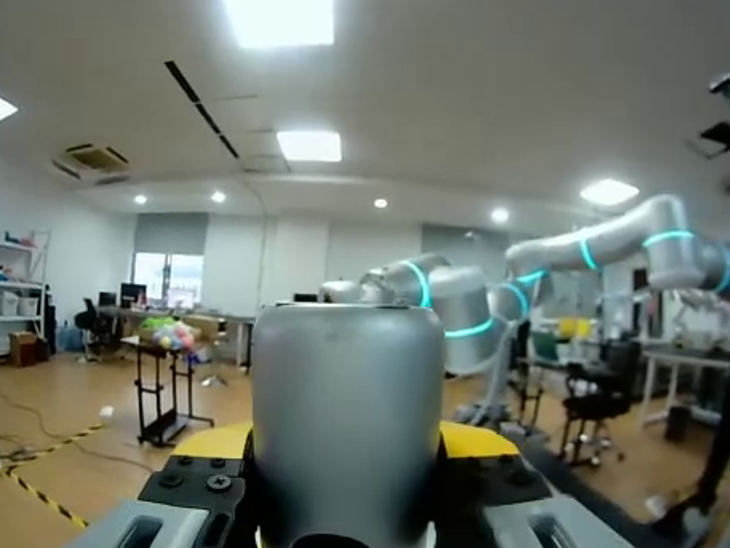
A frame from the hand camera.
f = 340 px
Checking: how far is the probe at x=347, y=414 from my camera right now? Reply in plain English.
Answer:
Relative to the camera, the probe at x=347, y=414 sits at a depth of 0.2 feet.
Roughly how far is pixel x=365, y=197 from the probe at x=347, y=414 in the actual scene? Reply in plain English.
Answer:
The direct distance between pixel x=365, y=197 and the probe at x=347, y=414 works out to 14.7 feet.
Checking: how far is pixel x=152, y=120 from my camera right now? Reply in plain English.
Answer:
The camera sees pixel x=152, y=120 at a depth of 8.0 feet.
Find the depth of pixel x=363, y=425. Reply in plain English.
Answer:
The estimated depth of pixel x=363, y=425 from the camera is 0.2 feet.
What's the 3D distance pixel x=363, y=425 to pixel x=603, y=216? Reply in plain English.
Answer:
Between pixel x=363, y=425 and pixel x=603, y=216, the distance is 18.2 feet.
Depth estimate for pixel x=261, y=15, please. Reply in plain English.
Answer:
Pixel x=261, y=15 lies at roughly 4.5 feet from the camera.
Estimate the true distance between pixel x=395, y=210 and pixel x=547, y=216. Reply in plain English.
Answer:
The actual distance between pixel x=395, y=210 and pixel x=547, y=216 is close to 7.7 feet.
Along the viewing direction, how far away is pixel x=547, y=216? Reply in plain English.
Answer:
Pixel x=547, y=216 lies at roughly 15.1 feet from the camera.
